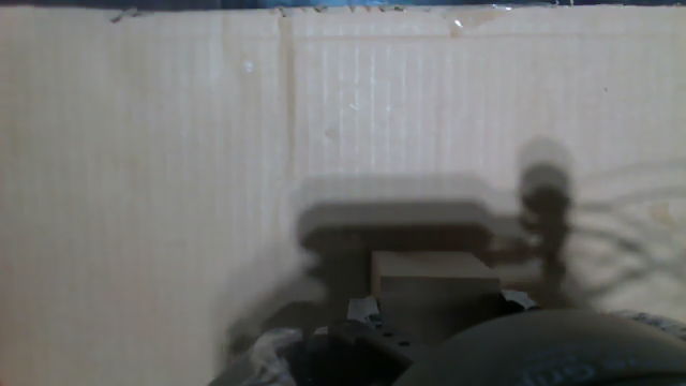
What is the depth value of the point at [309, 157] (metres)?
Looks like 0.24 metres.
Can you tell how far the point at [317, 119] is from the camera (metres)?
It's roughly 0.24 metres from the lens.
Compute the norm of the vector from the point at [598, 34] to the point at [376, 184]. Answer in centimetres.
It comes to 13 centimetres.
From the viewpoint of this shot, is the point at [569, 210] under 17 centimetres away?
No.
